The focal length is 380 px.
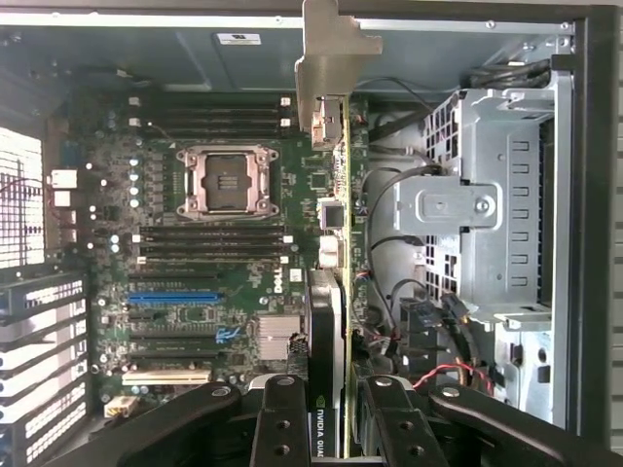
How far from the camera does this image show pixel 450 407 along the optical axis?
0.310ft

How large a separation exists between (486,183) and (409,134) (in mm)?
123

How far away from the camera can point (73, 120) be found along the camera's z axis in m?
0.374

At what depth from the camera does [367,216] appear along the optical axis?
390 mm

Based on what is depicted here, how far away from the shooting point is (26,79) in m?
0.290

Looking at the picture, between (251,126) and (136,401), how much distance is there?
304 millimetres

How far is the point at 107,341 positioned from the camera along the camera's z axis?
392 mm

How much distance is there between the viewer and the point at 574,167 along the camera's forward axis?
0.820 ft

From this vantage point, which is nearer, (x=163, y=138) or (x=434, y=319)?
(x=434, y=319)

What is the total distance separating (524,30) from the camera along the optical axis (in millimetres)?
251

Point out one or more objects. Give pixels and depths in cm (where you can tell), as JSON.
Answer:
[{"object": "motherboard", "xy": [297, 185], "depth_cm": 39.3}, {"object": "silver end bracket", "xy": [326, 58]}]

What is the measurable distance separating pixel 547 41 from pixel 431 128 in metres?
0.129

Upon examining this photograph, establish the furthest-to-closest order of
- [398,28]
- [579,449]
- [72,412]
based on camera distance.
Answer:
1. [72,412]
2. [398,28]
3. [579,449]

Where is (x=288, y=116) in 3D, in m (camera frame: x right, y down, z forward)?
(-0.022, -0.122, 0.383)

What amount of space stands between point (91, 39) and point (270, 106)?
16.2cm

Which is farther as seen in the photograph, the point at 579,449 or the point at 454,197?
the point at 454,197

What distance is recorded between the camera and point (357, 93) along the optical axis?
0.387 m

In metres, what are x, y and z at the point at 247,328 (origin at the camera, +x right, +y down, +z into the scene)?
(-0.065, 0.093, 0.394)
